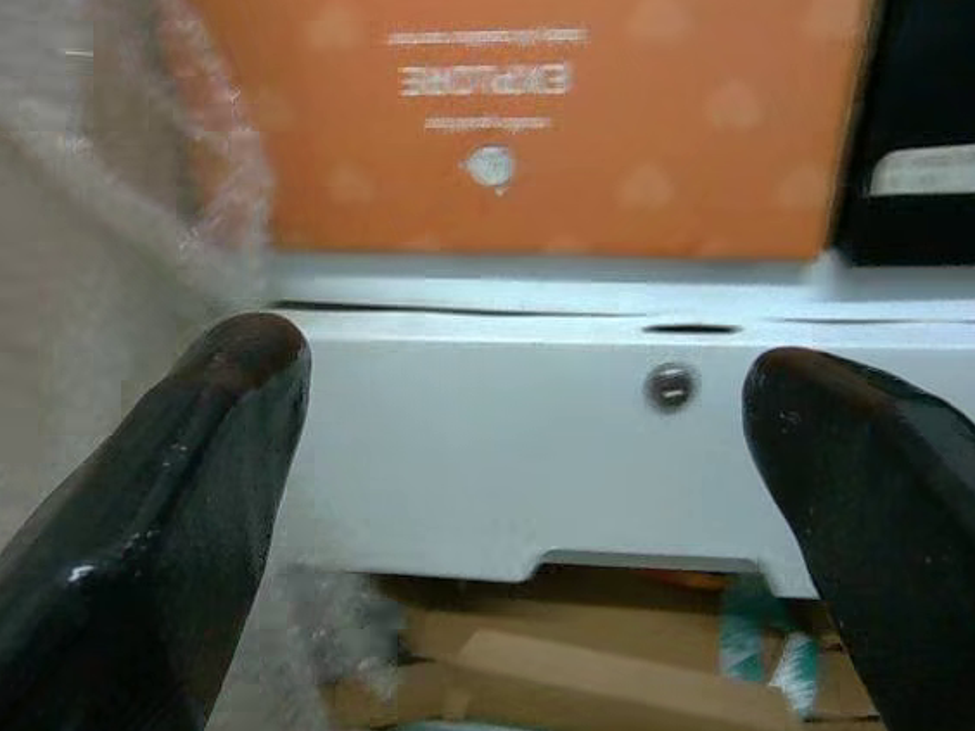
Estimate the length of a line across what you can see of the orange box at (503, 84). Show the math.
True size ≈ 24.5 cm
Edge pixels: (235, 84), (854, 84)
Size in pixels = 854 - 235 = 619 px
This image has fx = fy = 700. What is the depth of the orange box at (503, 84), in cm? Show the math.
Depth = focal length * true size / size in pixels = 700 * 24.5 / 619 = 27.7 cm
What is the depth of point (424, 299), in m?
0.335
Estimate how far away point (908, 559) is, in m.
0.068
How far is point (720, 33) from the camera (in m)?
0.260
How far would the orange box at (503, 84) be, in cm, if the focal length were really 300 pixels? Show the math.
Depth = focal length * true size / size in pixels = 300 * 24.5 / 619 = 11.9 cm
